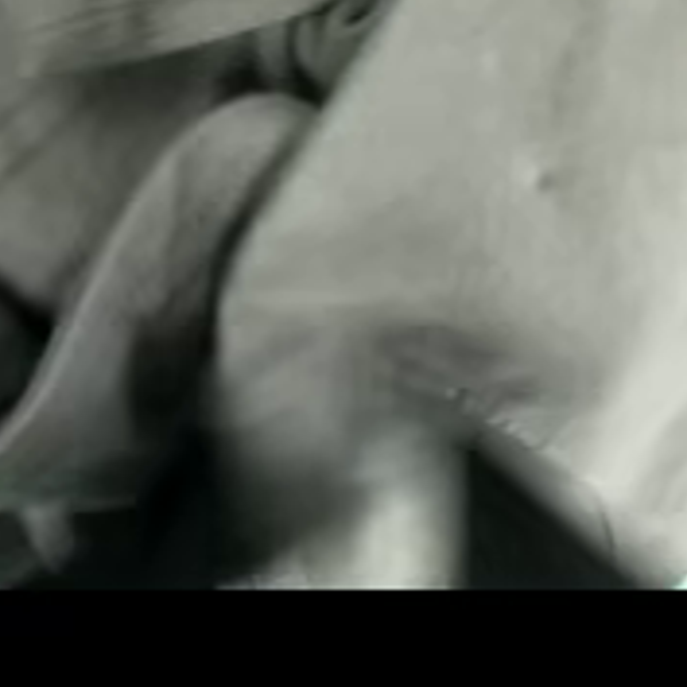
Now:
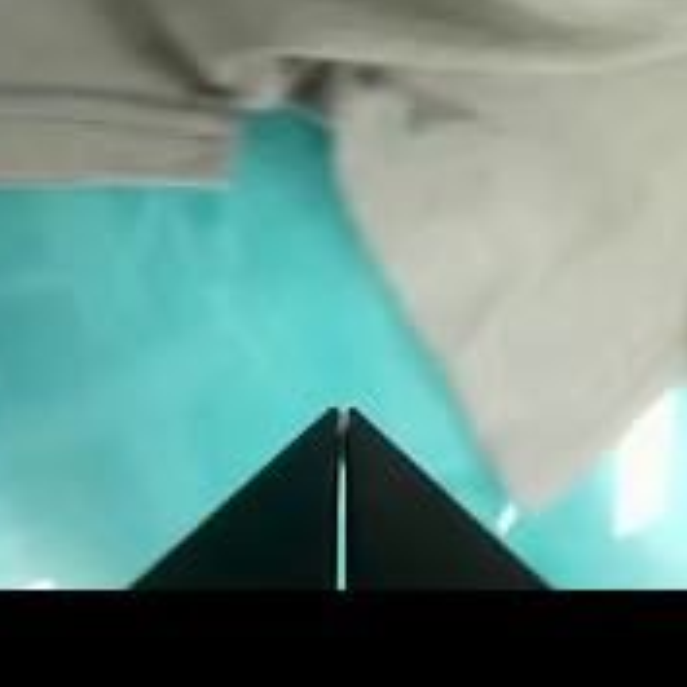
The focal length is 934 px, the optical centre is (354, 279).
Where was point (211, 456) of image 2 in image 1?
out of view
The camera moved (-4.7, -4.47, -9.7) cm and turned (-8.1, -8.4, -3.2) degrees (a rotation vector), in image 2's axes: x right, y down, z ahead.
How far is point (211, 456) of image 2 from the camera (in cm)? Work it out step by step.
Match in image 1: out of view, so can't triangulate
Depth ~ 28.0 cm
